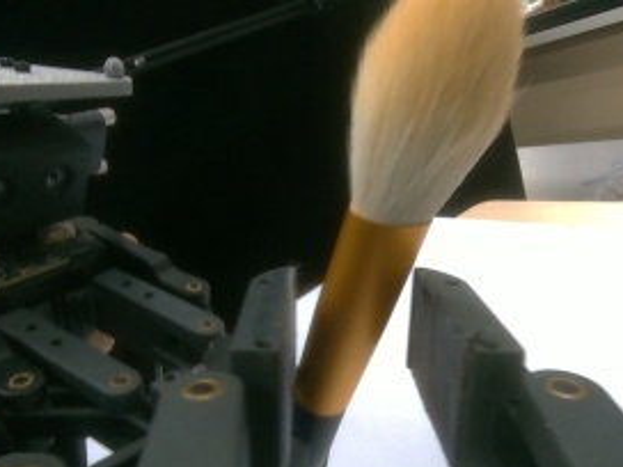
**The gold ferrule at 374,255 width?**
roughly 0.013 meters

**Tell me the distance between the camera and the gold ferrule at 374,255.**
That's 0.084 meters.

